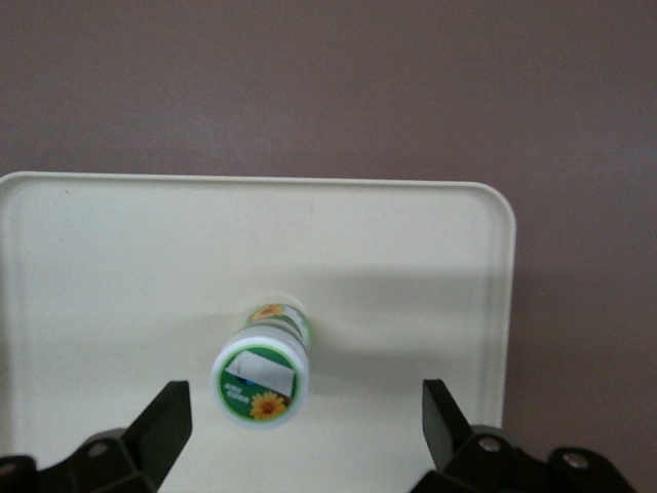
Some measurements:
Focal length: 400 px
Tell me how much farther the gripper must advance to line up with the cream tray located at [124, 268]. I need it in cm.
Answer: About 14.2 cm.
In the wrist cam, what up/down offset separates the end effector's pointing axis from the cream tray located at [124, 268] (cm)?
Answer: 1.9 cm up.
Estimate the distance between the camera and the green gum located at [262, 376]. I need it in cm.
Answer: About 21.8 cm.
What side-to-side motion aligns the claw with the cream tray located at [124, 268] (cm)?
Answer: 14.7 cm left.
how far is the green gum located at [262, 376] off the gripper centerline, left or right (cm)?
Answer: 3.0 cm left.
